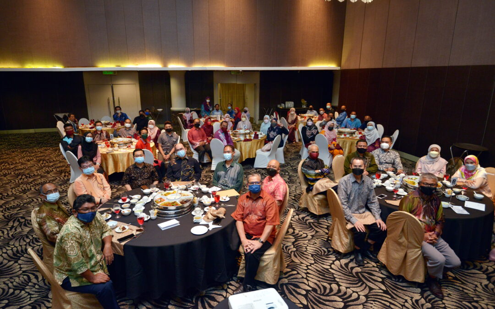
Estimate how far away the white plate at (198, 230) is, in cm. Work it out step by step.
Edge pixels: (190, 231), (208, 229)
Real size ≈ 21.3 cm
Size in the image = √((208 − 190)² + (231 − 229)²) = 18 px
Focal length ≈ 290 px
Distance = focal length × real size / size in the image = 290 × 21.3 / 18 = 343.2 cm
